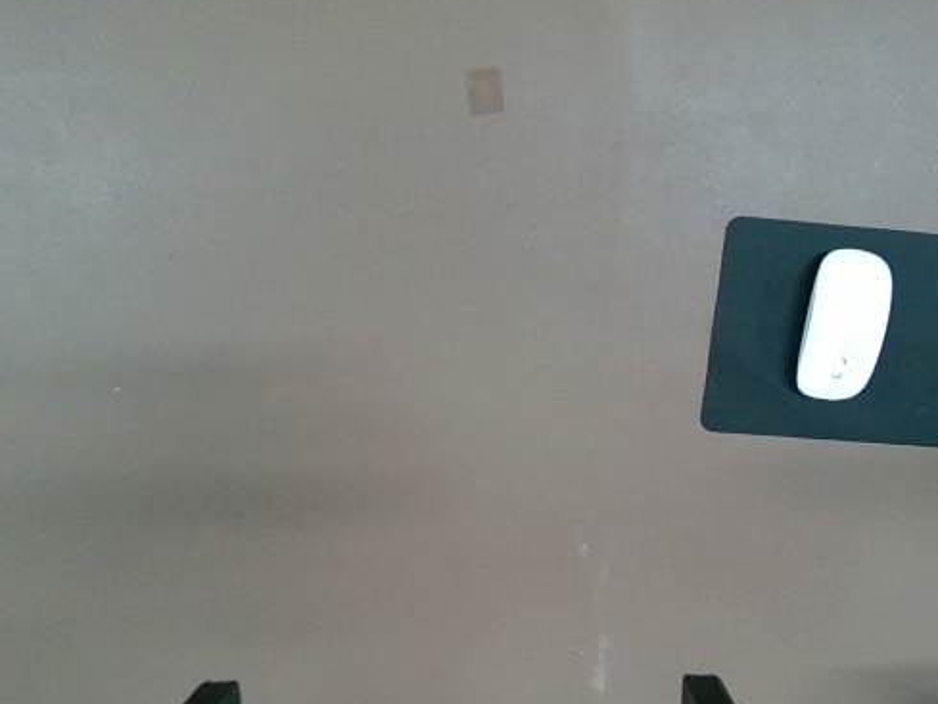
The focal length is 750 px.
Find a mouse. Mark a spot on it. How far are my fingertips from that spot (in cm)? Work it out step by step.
Where the fingertips would meet: at (465, 692), depth ≈ 16.4 cm
Mouse: at (854, 286), depth ≈ 52.7 cm
Forward = object depth - fingertip depth = 52.7 - 16.4 = 36.3 cm
Right of the fingertips ≈ 25.4 cm
Down from the fingertips ≈ -15.1 cm
Straight-line distance = sqrt(forward^2 + right^2 + down^2) = sqrt(36.3^2 + 25.4^2 + (-15.1)^2) = 46.8 cm
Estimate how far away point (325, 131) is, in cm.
51.7
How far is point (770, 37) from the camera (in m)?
0.513
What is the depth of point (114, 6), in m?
0.494
